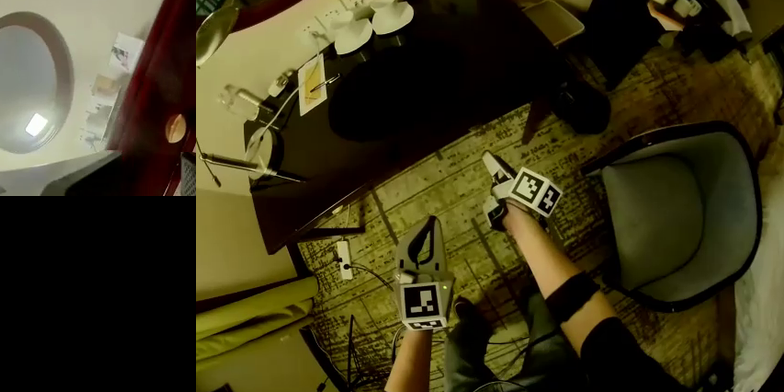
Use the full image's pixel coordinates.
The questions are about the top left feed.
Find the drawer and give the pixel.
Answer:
(167, 88)

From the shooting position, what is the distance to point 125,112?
17.9 centimetres

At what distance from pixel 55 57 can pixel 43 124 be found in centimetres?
36.8

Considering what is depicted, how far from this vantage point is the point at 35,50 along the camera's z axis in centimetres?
80.8

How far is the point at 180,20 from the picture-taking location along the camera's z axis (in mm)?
154

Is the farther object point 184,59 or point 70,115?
point 70,115

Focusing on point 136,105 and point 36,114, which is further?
point 36,114

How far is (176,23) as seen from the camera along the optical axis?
6.09 inches

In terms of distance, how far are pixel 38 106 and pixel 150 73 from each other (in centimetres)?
78.3

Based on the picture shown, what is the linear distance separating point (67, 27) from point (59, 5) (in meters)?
0.146

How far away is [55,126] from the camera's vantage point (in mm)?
839

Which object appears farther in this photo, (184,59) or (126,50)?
(126,50)

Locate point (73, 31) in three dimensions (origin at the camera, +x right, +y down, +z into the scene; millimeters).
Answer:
(-147, -348, 754)

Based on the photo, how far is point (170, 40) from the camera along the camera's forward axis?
0.160m

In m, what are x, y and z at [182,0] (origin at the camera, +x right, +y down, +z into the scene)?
(0.108, -0.135, 0.147)

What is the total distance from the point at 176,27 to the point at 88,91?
0.644 meters

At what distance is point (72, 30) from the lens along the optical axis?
2.474 ft

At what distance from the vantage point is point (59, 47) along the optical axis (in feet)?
2.521
